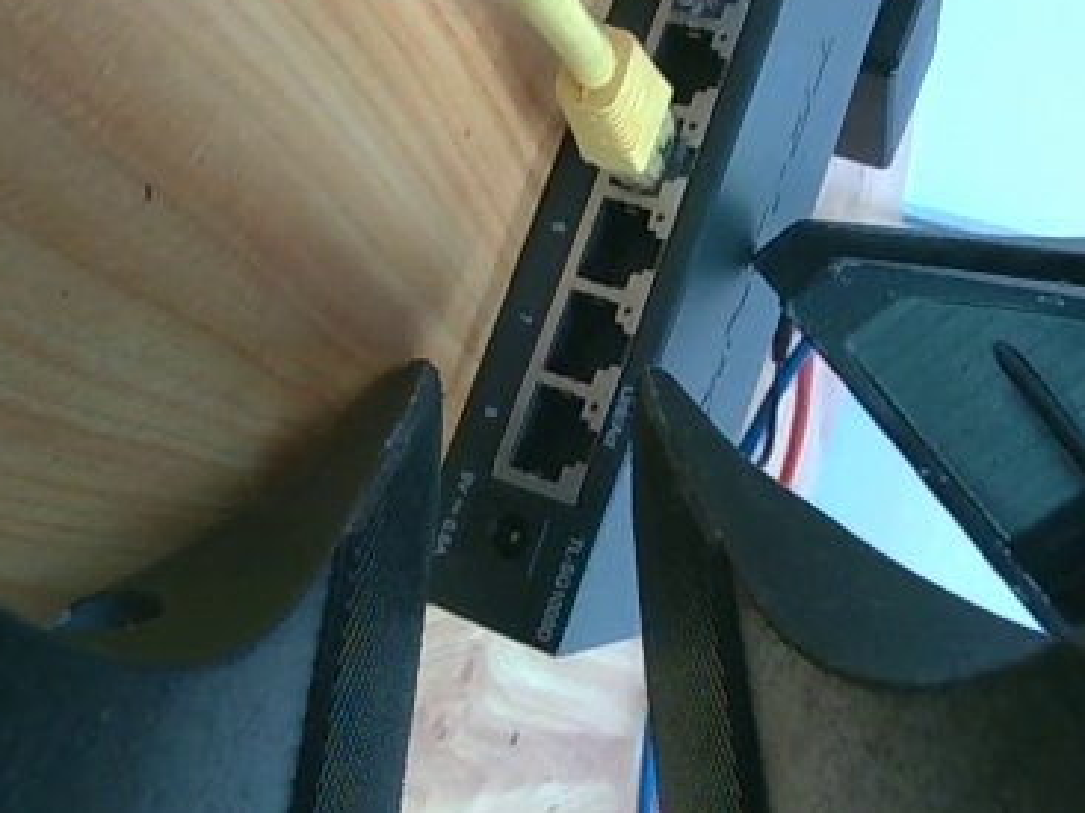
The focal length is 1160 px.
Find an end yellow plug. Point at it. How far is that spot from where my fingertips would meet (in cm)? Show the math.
Where the fingertips would meet: at (531, 407), depth ≈ 14.9 cm
End yellow plug: at (616, 119), depth ≈ 14.1 cm
Forward = object depth - fingertip depth = 14.1 - 14.9 = -0.8 cm
Right of the fingertips ≈ 1.0 cm
Down from the fingertips ≈ -3.6 cm
Distance = sqrt(forward^2 + right^2 + down^2) = sqrt((-0.8)^2 + 1.0^2 + (-3.6)^2) = 3.8 cm
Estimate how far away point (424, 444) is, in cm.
12.6
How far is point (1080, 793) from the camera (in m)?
0.034
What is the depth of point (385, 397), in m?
0.133
